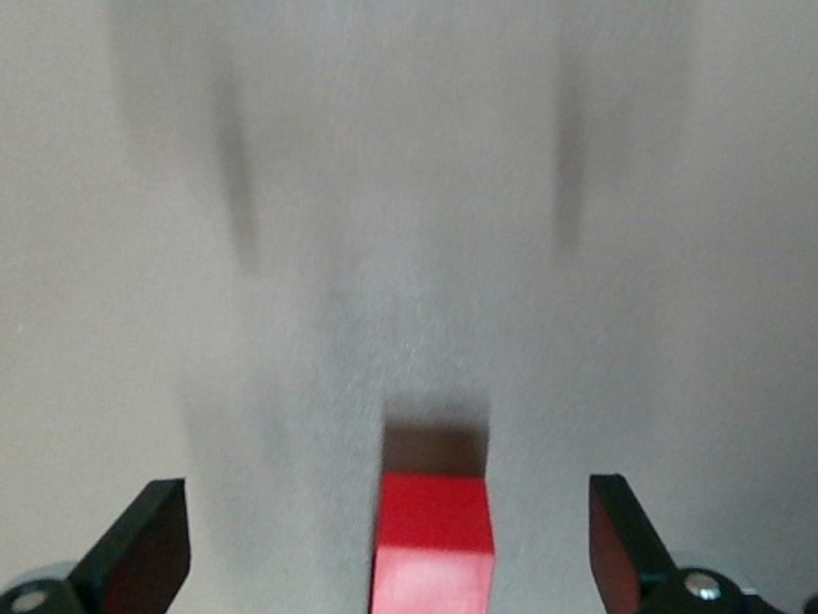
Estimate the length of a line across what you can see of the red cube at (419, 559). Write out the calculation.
Physical size ≈ 3.4 cm
Endpoints: (376, 556), (493, 565)
Apparent size = sqrt((493 - 376)^2 + (565 - 556)^2) = 117 px
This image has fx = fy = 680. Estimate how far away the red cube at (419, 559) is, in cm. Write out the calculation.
Distance = focal length * physical size / apparent size = 680 * 3.4 / 117 = 19.8 cm
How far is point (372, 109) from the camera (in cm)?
19.3
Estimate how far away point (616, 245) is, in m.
0.21
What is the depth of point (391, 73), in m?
0.19
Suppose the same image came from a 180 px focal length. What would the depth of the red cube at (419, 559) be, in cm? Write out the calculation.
Distance = focal length * physical size / apparent size = 180 * 3.4 / 117 = 5.2 cm
